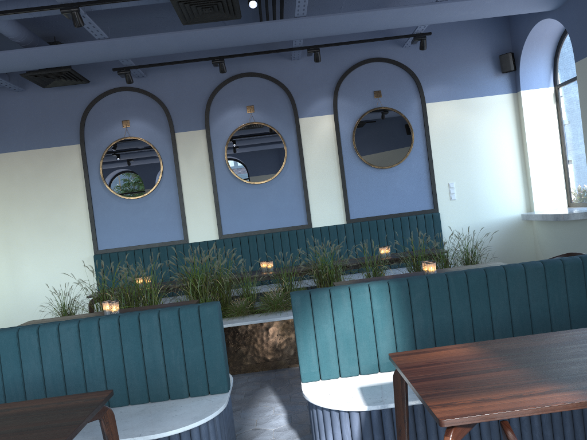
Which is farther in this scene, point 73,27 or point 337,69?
point 337,69

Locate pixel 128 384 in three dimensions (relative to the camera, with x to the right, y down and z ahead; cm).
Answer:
(-91, 90, 278)

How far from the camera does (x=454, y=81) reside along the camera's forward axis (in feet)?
23.3

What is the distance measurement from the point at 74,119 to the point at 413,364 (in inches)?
251

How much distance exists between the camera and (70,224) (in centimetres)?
698

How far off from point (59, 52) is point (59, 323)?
12.5 feet

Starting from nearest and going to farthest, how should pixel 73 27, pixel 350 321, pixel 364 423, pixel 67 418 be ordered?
pixel 67 418 → pixel 364 423 → pixel 350 321 → pixel 73 27

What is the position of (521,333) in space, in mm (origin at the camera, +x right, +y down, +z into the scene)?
(1275, 635, 2837)

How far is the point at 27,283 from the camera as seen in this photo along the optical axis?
6.97 m

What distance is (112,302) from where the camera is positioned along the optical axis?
396 cm

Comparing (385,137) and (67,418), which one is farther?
(385,137)

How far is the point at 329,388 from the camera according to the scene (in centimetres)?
268

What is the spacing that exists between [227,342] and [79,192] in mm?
3668

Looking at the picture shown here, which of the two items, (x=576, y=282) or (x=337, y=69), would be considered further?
(x=337, y=69)

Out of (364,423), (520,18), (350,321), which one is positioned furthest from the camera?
(520,18)

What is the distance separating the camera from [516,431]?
2.42 meters

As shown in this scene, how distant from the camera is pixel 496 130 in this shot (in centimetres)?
712

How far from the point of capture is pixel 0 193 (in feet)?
22.8

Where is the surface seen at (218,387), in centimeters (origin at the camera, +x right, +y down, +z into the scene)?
(-41, 92, 279)

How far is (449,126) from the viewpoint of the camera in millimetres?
7103

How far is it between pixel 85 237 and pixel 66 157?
1123 mm

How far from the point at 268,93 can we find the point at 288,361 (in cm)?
389

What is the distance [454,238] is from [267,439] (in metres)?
4.75
